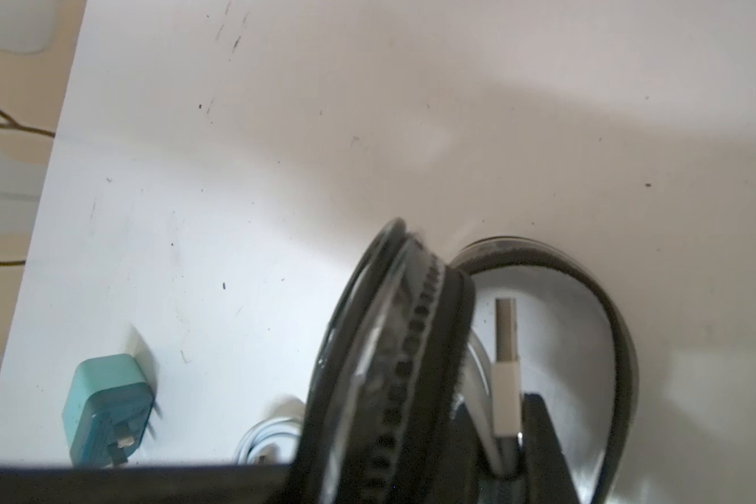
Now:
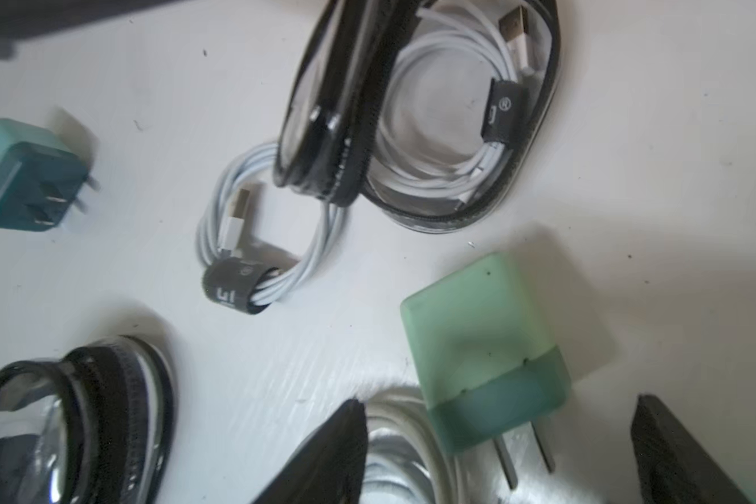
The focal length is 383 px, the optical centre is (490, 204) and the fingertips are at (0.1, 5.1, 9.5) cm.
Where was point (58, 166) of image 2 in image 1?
[127, 406]
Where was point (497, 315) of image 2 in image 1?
out of view
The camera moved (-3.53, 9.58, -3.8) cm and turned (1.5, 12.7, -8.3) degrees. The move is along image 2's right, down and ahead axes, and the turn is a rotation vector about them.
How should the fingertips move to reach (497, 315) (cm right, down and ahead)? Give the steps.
Match in image 1: out of view, so can't triangulate
Depth ~ 11.5 cm
Right of the camera ~ 0.2 cm
Down from the camera ~ 3.1 cm
From the fingertips = (right, down, depth) - fingertips = (0.2, 3.1, 11.5) - (0.1, 5.1, 9.5) = (0.1, -2.0, 2.0) cm
Would the fingertips close on that exact spot? no
